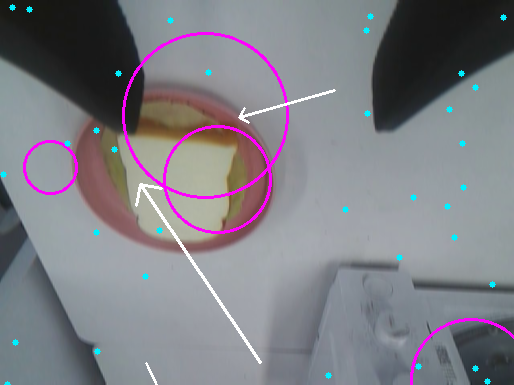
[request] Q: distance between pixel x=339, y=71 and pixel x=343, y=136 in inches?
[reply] 2.7 inches
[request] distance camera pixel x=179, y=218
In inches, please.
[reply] 16.6 inches
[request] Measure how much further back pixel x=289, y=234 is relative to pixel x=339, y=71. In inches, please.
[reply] 5.6 inches
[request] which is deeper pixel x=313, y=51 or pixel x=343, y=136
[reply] pixel x=343, y=136
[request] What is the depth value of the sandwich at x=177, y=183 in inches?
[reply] 15.5 inches
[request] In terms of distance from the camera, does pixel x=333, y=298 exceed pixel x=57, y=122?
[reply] yes
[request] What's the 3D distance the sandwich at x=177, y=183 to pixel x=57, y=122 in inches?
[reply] 5.4 inches
